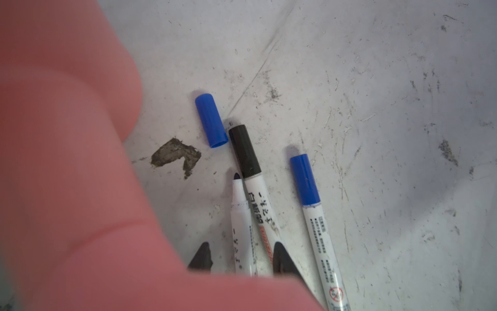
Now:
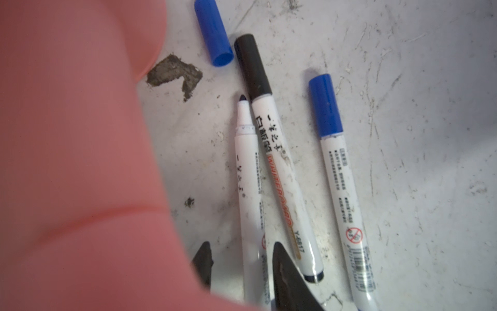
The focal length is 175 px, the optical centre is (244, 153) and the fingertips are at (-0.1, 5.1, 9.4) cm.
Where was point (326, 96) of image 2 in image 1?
[304, 172]
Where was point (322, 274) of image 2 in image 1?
out of view
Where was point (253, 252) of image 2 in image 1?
out of view
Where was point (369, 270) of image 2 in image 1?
out of view
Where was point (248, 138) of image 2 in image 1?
[242, 214]
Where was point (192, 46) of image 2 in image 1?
[192, 130]
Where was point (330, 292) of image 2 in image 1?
out of view
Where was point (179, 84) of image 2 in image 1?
[180, 163]
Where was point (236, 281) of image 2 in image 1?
out of view
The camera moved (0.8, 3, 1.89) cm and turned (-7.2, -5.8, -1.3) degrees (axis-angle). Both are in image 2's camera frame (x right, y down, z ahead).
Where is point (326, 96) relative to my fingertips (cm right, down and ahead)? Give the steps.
Same point in image 1: (304, 172)
Lens distortion: small, but non-square pixels can throw off triangulation
Depth by eye ≈ 10.4 cm
Right of the camera ≈ 4.9 cm
Down from the camera ≈ -3.2 cm
From the fingertips = (right, down, depth) - fingertips = (4.9, -3.2, 10.4) - (-0.1, 5.1, 9.4) = (5.0, -8.3, 1.0) cm
Between the fingers? no
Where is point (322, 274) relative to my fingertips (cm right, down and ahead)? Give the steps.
Same point in image 1: out of view, so can't triangulate
Depth by eye ≈ 9.8 cm
Right of the camera ≈ 4.4 cm
Down from the camera ≈ 6.4 cm
From the fingertips = (right, down, depth) - fingertips = (4.4, 6.4, 9.8) - (-0.1, 5.1, 9.4) = (4.5, 1.3, 0.4) cm
Between the fingers? maybe
